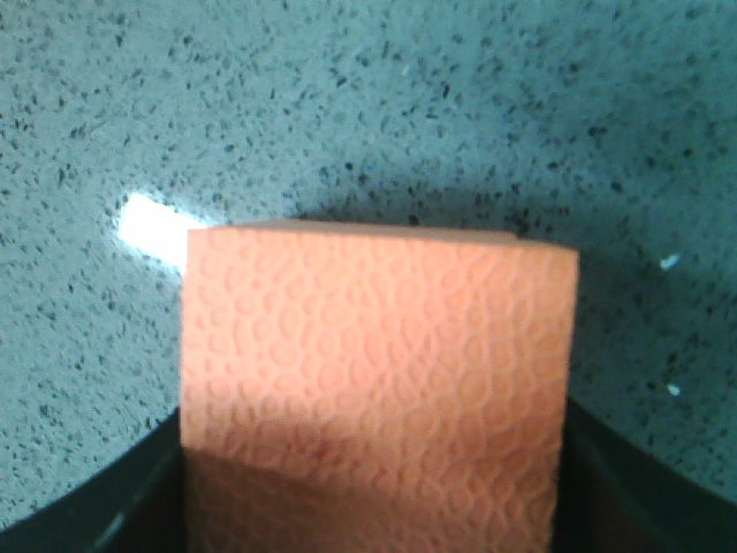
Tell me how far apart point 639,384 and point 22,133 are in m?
0.156

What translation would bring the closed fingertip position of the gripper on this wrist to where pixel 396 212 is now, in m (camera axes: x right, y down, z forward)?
(0.005, -0.044, 0.012)

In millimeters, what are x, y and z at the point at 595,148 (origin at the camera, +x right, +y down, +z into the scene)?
(49, -25, 124)

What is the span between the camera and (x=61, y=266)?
0.140 meters

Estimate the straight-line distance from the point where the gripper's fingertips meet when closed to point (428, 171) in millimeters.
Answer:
55

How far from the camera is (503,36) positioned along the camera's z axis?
124mm

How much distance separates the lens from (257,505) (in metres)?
0.079

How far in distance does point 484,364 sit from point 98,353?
106 mm

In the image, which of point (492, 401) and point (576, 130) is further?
point (576, 130)

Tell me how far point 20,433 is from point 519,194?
0.452 ft

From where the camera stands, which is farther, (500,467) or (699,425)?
(699,425)

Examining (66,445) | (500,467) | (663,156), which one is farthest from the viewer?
(66,445)

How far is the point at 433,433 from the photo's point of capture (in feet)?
0.248

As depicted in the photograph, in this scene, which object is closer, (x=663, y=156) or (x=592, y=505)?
(x=592, y=505)

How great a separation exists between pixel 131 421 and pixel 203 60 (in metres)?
0.089

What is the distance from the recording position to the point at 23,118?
137 millimetres

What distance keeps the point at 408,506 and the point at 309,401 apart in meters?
0.019

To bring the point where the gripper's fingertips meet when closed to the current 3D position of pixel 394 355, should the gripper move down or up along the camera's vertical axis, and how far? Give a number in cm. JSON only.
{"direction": "up", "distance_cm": 2.0}

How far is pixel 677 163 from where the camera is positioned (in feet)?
0.402

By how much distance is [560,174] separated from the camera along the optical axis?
125mm

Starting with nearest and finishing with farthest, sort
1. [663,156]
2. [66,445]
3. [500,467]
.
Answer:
[500,467] → [663,156] → [66,445]

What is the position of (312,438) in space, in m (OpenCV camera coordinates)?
(-0.008, 0.024, 0.077)

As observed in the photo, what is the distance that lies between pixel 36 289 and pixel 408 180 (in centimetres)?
9.6

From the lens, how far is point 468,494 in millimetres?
76

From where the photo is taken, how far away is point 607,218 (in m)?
0.125

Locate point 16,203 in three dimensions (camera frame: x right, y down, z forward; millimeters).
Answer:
(-87, -15, 139)

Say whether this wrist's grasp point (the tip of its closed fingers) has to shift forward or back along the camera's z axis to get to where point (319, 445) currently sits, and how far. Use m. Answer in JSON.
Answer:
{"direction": "back", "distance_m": 0.040}
